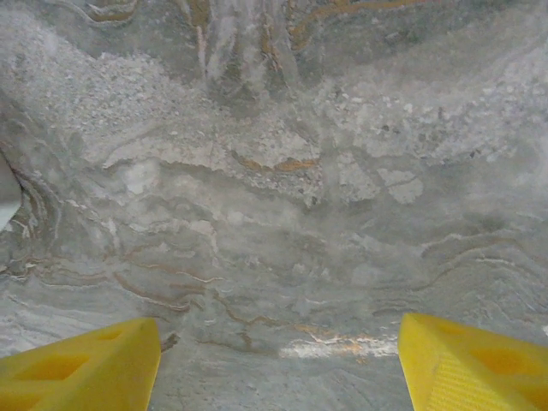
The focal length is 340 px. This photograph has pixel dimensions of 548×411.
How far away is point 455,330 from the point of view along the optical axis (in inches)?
3.11

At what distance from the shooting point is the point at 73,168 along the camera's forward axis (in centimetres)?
19.0

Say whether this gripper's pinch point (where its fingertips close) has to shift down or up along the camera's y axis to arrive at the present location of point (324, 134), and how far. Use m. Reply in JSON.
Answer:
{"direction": "up", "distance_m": 0.063}

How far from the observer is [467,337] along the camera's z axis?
75mm

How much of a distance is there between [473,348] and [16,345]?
0.967 feet

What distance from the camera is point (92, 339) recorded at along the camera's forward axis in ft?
0.254

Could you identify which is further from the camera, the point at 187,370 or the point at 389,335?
the point at 187,370

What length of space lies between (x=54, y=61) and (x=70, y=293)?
5.40 inches

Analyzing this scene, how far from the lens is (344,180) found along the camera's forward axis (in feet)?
0.427

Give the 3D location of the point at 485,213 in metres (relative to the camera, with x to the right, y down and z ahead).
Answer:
(0.071, 0.003, 0.112)

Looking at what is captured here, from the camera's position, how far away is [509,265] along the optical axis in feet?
0.367

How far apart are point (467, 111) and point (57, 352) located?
5.24 inches

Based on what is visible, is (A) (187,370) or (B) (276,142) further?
(A) (187,370)

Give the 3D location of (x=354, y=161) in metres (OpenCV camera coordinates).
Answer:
(0.030, -0.017, 0.128)

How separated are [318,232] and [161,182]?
8.3 cm

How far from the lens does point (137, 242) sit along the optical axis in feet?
0.586

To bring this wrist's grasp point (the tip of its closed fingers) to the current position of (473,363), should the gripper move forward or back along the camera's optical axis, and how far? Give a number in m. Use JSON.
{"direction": "back", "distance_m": 0.029}

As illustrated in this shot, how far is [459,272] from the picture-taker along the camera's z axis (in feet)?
0.388

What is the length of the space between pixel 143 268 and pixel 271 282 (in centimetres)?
7.6

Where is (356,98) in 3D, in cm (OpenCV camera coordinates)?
(3.0, -3.9, 12.4)

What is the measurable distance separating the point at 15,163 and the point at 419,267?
239 millimetres

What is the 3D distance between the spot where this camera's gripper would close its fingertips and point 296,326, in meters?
0.058

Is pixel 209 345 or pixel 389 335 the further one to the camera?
pixel 209 345

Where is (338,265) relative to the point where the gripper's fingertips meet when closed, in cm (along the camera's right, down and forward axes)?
(2.5, -1.1, 4.3)

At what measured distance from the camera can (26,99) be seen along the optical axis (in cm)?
19.6
